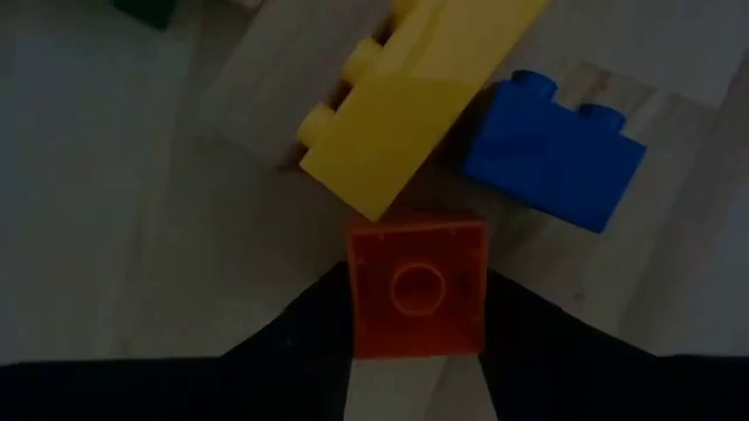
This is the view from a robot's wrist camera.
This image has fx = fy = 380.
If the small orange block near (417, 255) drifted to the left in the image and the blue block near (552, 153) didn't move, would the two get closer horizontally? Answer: no
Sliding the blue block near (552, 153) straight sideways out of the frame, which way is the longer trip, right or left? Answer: left
